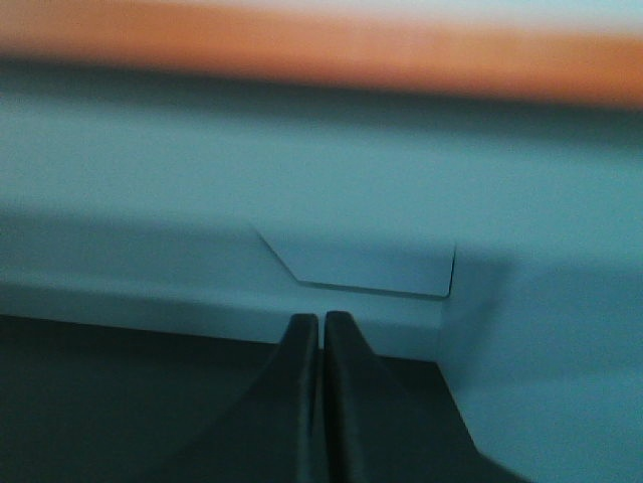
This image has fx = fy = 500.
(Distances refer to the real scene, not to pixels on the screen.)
What's the length of the vector from the point at [421, 364] to the point at [228, 32]? A rough figure will do.
They're about 781 mm apart.

What's the length of the vector from the point at [295, 442] to the point at [57, 243]? A rough figure will do.
They're about 955 mm apart.

What's the length of the vector from the point at [524, 374] to the point at [267, 302]? A rough figure will do.
They're about 469 mm apart.

the point at [328, 145] vs the point at [267, 302], which is further away
The point at [267, 302], it's more distant.

Need depth of the point at [228, 32] from the camera. A rough figure will do.
Maybe 210 mm.

hey which is further back, the point at [57, 243] or the point at [524, 374]
It would be the point at [57, 243].

What's the distance from my viewpoint to the point at [295, 442]? A rough figure will do.
Somewhere near 69 mm.

Can you tell how far the point at [421, 364] is from the camera? A rough figure will do.
Close to 888 mm.

